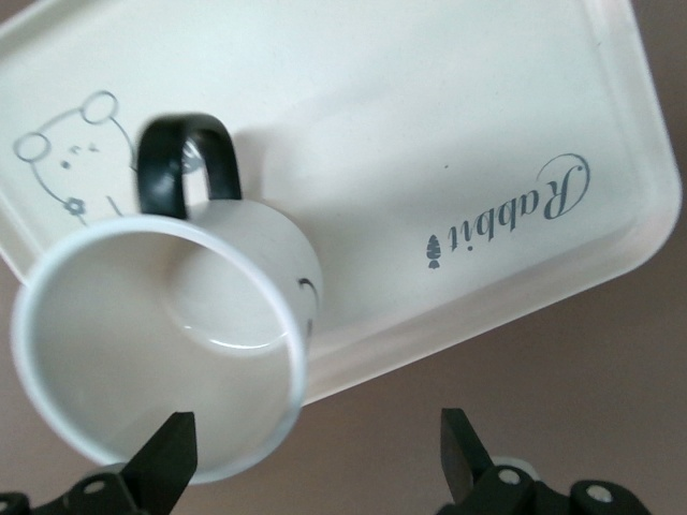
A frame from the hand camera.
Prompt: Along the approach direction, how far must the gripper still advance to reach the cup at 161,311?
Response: Roughly 3.7 cm ahead of the tips.

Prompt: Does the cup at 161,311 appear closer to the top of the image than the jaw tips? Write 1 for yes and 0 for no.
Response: 1.

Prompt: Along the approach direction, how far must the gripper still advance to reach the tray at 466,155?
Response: Roughly 3.9 cm ahead of the tips.

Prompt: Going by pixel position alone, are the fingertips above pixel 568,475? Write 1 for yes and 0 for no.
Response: 1.

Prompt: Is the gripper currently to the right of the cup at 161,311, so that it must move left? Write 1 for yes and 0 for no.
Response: 1

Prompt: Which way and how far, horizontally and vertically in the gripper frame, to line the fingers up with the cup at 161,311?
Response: To center the cup at 161,311 on the tool axis, the gripper moves 7.8 cm left and 3.5 cm up.

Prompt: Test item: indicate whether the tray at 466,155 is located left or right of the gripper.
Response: right

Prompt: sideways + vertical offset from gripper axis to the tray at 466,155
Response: The gripper should go 6.6 cm right and 10.9 cm up.

